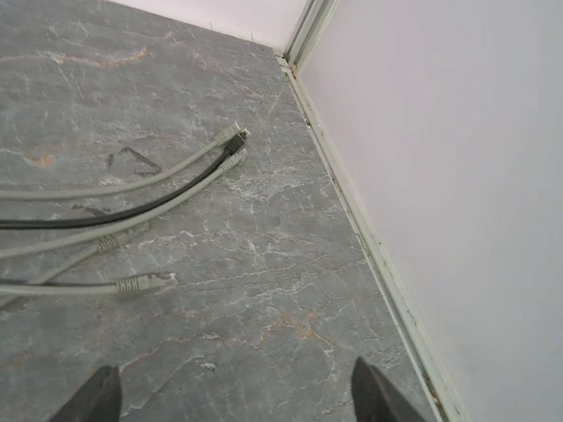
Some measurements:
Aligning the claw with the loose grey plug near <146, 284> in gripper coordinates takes 61 millimetres left and 75 millimetres down.
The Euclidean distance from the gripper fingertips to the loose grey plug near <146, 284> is 157 millimetres.
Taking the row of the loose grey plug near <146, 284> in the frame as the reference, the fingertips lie below it.
